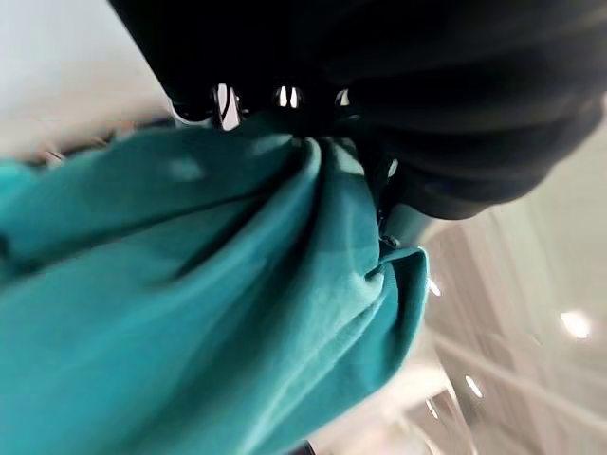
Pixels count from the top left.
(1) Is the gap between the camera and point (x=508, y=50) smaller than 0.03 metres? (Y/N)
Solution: N.
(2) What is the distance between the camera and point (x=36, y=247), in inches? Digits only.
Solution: 3.5
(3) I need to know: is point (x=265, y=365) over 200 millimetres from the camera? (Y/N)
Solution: N.
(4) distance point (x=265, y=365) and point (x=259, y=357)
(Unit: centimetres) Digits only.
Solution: 0.3
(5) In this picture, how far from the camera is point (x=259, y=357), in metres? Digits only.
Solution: 0.084
